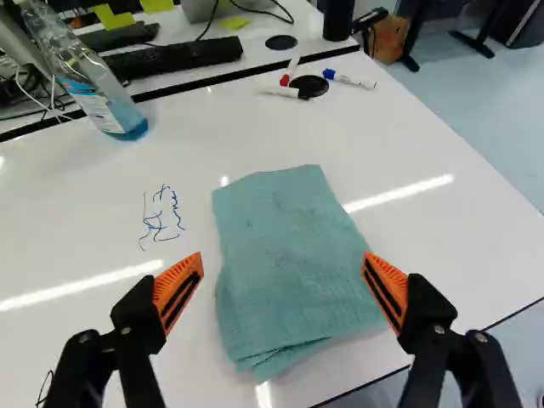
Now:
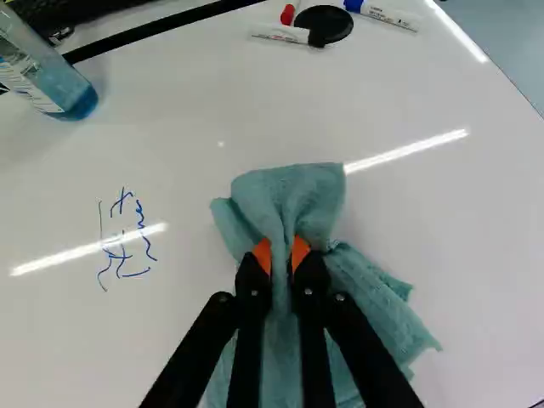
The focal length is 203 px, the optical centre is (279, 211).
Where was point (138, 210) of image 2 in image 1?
[174, 197]
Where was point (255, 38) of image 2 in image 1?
[261, 94]
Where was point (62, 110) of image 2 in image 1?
[123, 131]
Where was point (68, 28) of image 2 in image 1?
[127, 81]
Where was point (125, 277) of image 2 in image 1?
[160, 241]
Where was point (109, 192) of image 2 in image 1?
[151, 186]
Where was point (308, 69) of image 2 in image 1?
[298, 112]
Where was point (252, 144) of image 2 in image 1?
[258, 156]
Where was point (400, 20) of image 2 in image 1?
[360, 83]
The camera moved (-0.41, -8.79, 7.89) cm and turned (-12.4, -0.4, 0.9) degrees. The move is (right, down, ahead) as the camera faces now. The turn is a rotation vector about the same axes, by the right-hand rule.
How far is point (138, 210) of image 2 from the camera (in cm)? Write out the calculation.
Same point in image 1: (174, 197)
Lens distortion: small
Corrected for the turn = (174, 197) rotated by (12.4, 0.4, -0.9) degrees = (171, 153)
Parallax in y = 153 - 210 = -57 px
Pixels from centre = 153 - 211 = -58 px
Depth = (focal length * move down - pixels from centre * move ahead) / parallax = (203 * (-8.79) - (-58) * 7.89) / (-57) = (-1784.37 - (-457.62)) / (-57) = -1326.75 / (-57) = 23.3 cm
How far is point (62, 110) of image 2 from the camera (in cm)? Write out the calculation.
Same point in image 1: (123, 131)
Lens distortion: too large to triangulate
Depth by eye ~ 25.7 cm
